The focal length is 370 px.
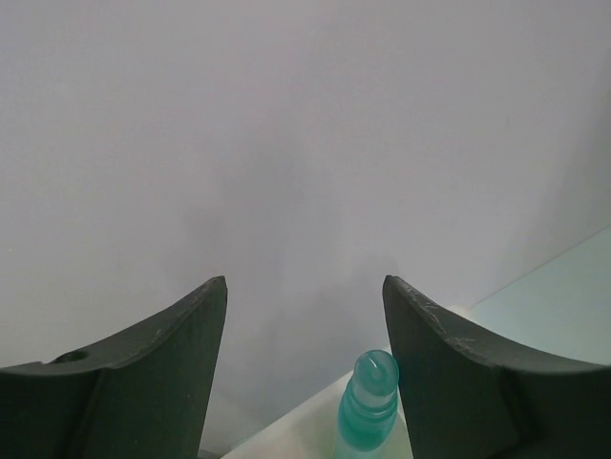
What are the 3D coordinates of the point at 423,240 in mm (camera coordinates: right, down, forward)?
(116, 8, 379)

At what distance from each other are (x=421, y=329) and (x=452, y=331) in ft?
0.037

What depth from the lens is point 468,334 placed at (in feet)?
0.277

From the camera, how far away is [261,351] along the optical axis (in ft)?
1.318

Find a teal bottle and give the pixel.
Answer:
(368, 411)

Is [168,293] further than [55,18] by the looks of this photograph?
Yes

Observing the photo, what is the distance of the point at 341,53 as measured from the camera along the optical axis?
0.782 ft

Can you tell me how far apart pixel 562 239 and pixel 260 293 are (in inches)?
15.34

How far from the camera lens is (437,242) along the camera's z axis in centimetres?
38.7

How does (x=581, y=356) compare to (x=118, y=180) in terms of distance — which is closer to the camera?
(x=118, y=180)

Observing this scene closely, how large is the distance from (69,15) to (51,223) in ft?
0.416

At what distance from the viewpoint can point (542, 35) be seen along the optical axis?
28.1 centimetres

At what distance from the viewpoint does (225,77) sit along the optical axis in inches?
8.83

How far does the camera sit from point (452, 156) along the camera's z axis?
32.4cm

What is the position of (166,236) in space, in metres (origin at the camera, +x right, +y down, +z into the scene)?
(-0.105, 0.003, 0.276)

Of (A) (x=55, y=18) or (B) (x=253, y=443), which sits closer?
(A) (x=55, y=18)

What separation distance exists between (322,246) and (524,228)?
0.254 meters

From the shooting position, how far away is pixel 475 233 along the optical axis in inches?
15.81
